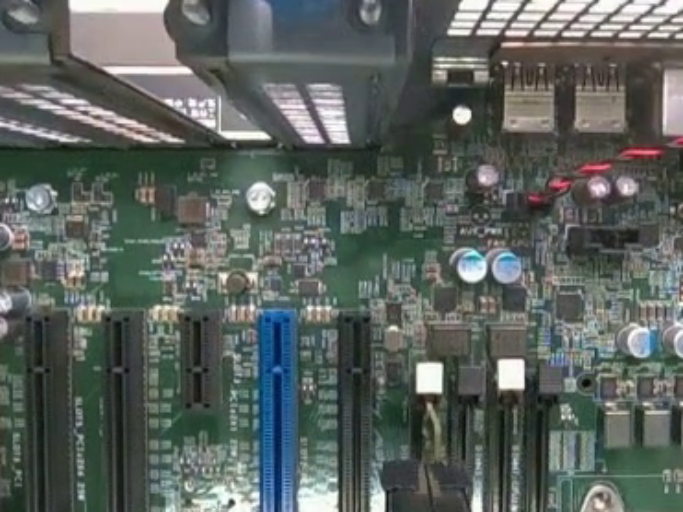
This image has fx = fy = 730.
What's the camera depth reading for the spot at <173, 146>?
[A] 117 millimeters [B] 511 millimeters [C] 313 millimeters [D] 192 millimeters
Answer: D
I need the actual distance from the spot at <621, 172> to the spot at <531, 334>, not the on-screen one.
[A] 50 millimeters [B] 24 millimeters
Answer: A
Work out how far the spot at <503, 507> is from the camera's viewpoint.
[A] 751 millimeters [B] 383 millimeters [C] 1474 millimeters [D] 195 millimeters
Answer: D
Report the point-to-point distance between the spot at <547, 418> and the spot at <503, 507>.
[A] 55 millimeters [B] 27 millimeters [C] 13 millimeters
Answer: B
